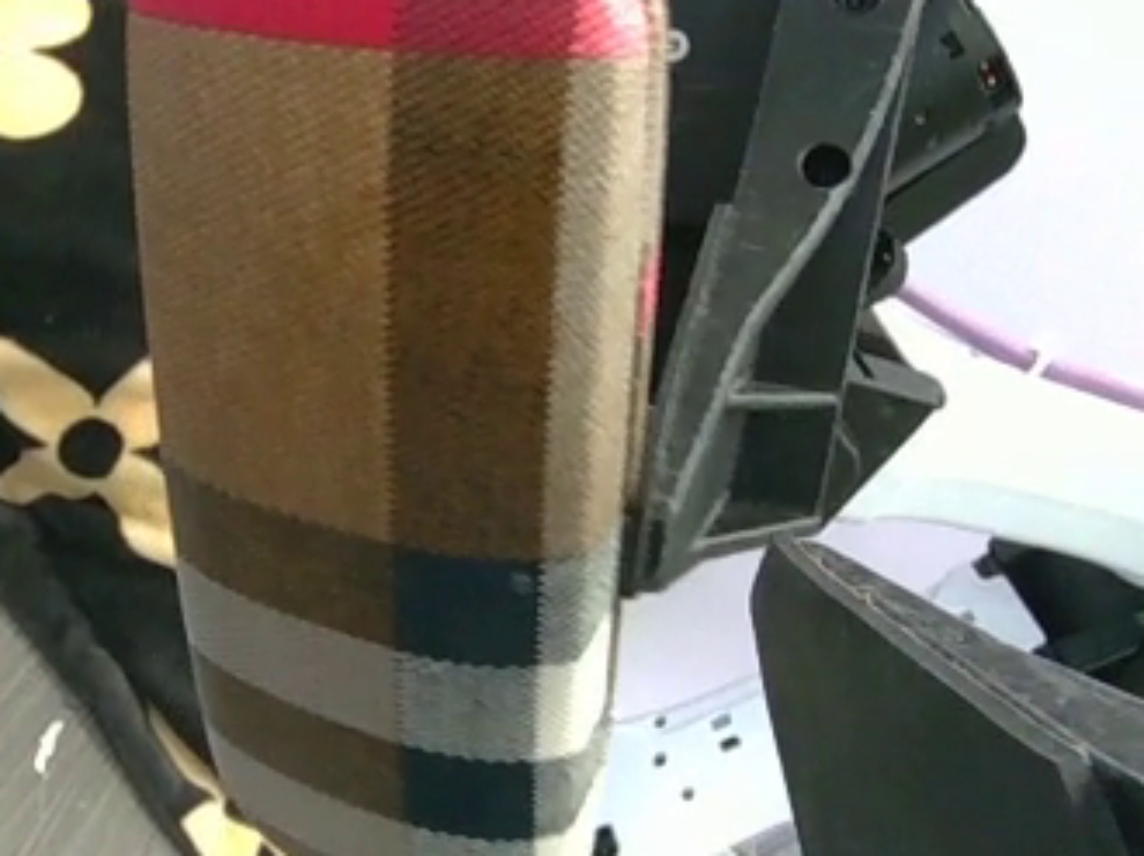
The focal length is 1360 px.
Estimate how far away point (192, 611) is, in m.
0.193
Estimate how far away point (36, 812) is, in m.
0.576
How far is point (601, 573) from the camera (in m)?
0.165
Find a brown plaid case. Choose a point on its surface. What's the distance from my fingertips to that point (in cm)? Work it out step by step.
Where the fingertips would meet: pixel (351, 551), depth ≈ 14.9 cm
Brown plaid case: pixel (396, 19), depth ≈ 13.6 cm
Ahead = object depth − fingertip depth = 13.6 − 14.9 = -1.3 cm
Right of the fingertips ≈ 0.5 cm
Down from the fingertips ≈ -5.5 cm
Straight-line distance = √(ahead² + right² + down²) = √((-1.3)² + 0.5² + (-5.5)²) = 5.7 cm
